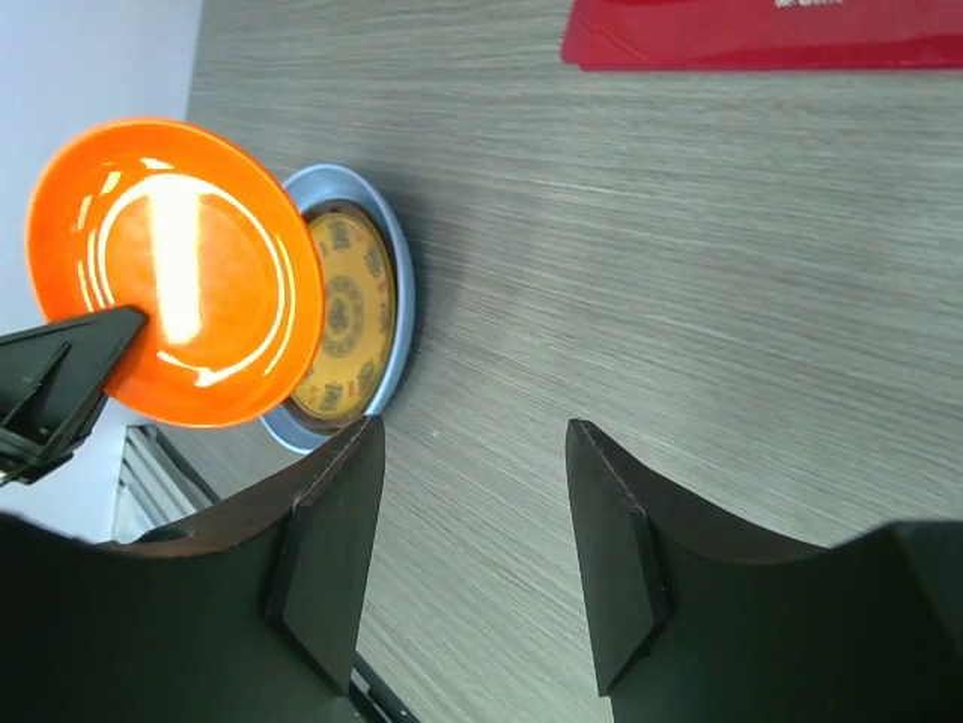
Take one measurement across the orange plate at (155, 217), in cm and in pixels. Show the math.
Physical size ≈ 14.9 cm
Edge pixels: (73, 143), (284, 397)
Apparent size = sqrt((284 - 73)^2 + (397 - 143)^2) = 330 px
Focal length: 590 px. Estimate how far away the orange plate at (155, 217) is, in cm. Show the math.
Depth = focal length * physical size / apparent size = 590 * 14.9 / 330 = 26.6 cm
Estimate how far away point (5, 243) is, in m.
0.564
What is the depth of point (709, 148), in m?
0.249
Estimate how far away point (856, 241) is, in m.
0.212
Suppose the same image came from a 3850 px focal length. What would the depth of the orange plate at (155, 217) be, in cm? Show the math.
Depth = focal length * physical size / apparent size = 3850 * 14.9 / 330 = 173.8 cm
